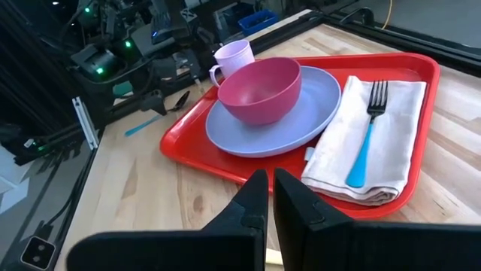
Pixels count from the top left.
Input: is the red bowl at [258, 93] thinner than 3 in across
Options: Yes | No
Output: No
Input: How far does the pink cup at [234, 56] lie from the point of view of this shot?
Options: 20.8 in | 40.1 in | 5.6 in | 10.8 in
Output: 20.8 in
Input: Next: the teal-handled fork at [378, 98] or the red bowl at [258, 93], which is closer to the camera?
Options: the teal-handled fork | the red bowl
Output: the teal-handled fork
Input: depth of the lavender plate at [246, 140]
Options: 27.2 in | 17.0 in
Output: 17.0 in
